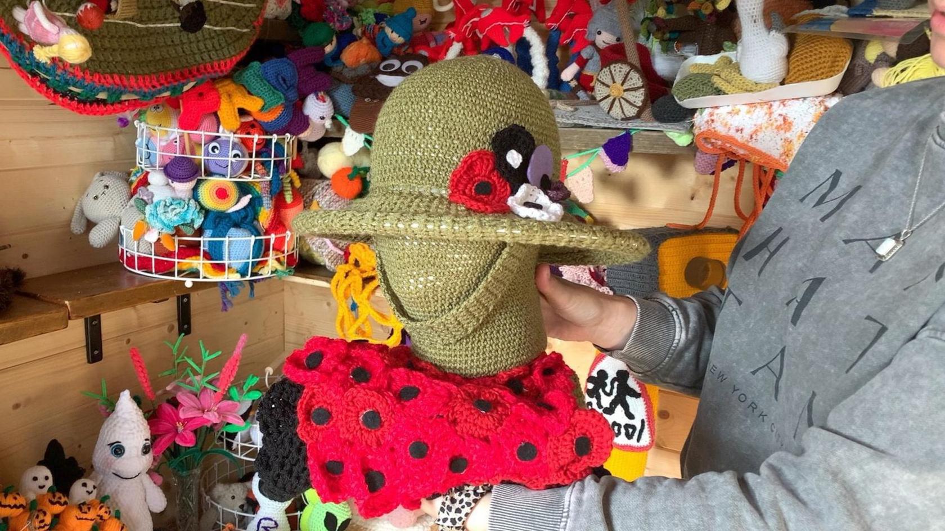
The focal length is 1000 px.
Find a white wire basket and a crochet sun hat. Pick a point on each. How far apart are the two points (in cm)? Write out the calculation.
White wire basket: pixel (209, 257), depth ≈ 158.2 cm
Crochet sun hat: pixel (469, 169), depth ≈ 91.3 cm
Offset in the image plane ≈ 42.2 cm
Depth offset = 158.2 − 91.3 = 66.9 cm
Straight-line distance = √(offset in the image plane² + depth offset²) = √(42.2² + 66.9²) = 79.1 cm
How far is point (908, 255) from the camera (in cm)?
87.5
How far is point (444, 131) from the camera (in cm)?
92.2
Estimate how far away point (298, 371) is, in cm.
97.6
